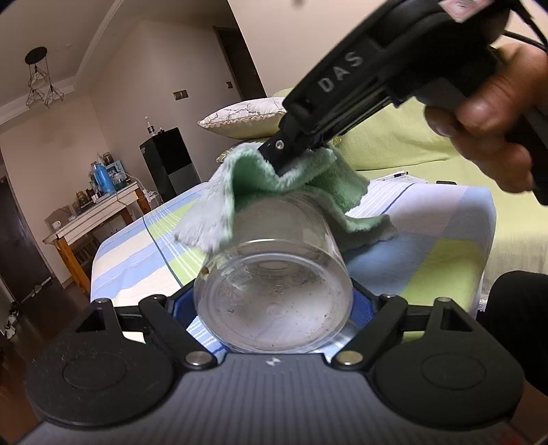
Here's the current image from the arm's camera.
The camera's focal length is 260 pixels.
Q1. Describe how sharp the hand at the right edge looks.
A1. The hand looks somewhat blurry.

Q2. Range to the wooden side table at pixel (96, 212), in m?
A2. 1.88 m

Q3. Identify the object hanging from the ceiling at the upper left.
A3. It is a hanging light fixture with a wire frame.

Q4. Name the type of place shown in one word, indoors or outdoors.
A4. Indoors

